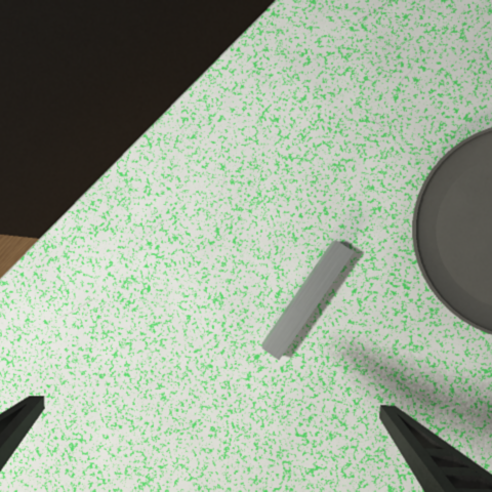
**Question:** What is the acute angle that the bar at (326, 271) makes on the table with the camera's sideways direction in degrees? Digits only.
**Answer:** 56

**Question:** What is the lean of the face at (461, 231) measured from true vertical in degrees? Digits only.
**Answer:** 90

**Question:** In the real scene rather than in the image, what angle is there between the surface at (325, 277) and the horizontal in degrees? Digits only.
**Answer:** 0

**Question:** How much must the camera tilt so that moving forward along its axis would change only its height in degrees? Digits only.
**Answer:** 3

